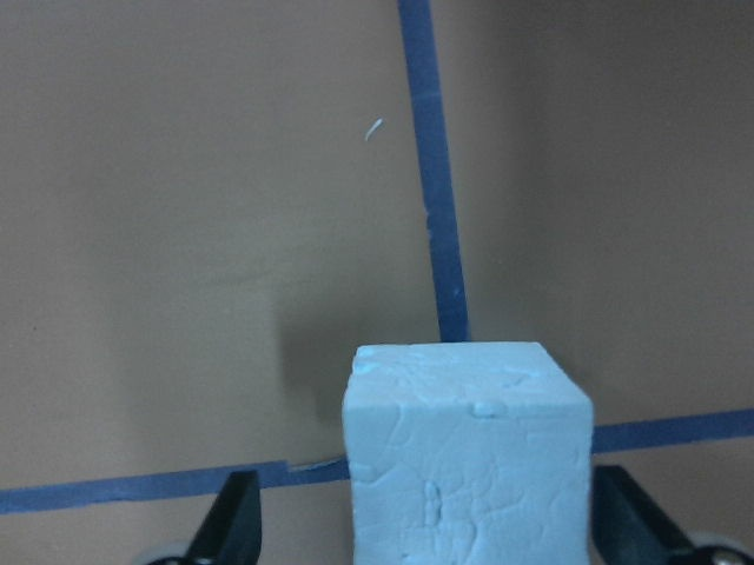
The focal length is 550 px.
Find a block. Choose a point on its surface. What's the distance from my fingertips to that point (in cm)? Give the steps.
Where the fingertips would meet: pixel (422, 480), depth: about 16.0 cm
Block: pixel (469, 434), depth: about 12.7 cm
Ahead = object depth - fingertip depth = 12.7 - 16.0 = -3.3 cm
Right of the fingertips: about 0.8 cm
Down from the fingertips: about -2.2 cm
Distance = sqrt(ahead^2 + right^2 + down^2) = sqrt((-3.3)^2 + 0.8^2 + (-2.2)^2) = 4.0 cm
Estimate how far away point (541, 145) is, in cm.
17.2
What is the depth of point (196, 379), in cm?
18.9
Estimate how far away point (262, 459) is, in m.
0.193
